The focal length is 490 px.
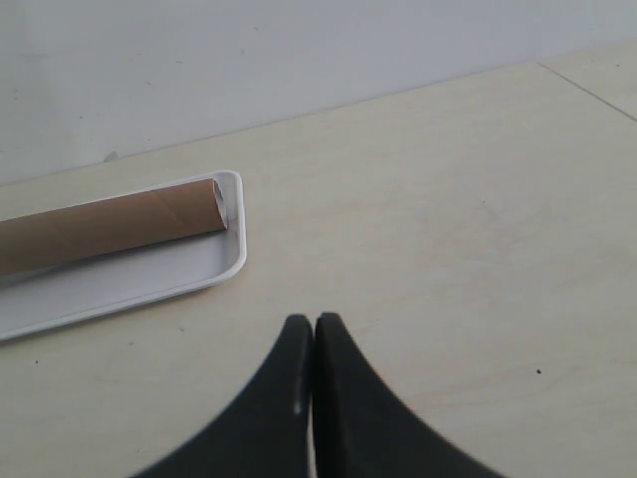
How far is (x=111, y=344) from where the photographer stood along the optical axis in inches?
15.61

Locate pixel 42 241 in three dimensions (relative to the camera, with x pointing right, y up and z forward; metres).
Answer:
(-0.248, -0.020, 0.447)

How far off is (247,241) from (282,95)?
0.925ft

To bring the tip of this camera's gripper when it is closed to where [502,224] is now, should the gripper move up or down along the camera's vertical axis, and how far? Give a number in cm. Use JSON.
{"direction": "up", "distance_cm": 2.7}

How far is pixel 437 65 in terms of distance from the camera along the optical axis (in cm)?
69.1

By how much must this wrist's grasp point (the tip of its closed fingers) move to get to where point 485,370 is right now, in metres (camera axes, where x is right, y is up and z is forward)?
(0.107, -0.064, 0.192)

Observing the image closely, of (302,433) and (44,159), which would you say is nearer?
(302,433)

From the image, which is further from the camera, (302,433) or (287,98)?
(287,98)

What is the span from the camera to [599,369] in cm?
29.9

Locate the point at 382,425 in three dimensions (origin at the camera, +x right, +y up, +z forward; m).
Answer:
(0.010, -0.030, 0.072)

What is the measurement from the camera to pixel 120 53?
0.61m

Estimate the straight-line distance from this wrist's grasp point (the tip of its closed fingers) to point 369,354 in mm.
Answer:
230

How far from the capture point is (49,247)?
0.45m

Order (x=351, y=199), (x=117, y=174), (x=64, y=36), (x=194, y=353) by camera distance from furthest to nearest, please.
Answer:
1. (x=117, y=174)
2. (x=64, y=36)
3. (x=351, y=199)
4. (x=194, y=353)

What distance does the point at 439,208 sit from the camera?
0.46m

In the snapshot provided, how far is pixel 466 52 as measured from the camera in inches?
27.05

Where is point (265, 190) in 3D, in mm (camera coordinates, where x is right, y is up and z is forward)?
(-58, 32, 551)

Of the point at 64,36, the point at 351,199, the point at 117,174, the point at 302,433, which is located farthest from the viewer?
the point at 117,174

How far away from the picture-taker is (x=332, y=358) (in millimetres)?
94

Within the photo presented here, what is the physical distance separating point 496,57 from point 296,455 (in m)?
0.73

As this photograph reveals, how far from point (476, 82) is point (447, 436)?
1.751 ft

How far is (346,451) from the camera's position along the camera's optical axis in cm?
6.5

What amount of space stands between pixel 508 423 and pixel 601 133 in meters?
0.36

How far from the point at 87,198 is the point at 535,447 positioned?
0.55 meters

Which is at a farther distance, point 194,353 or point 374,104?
point 374,104

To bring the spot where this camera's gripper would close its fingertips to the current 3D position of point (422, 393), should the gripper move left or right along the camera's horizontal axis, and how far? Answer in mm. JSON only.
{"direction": "right", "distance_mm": 66}

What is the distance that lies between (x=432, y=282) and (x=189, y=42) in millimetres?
433
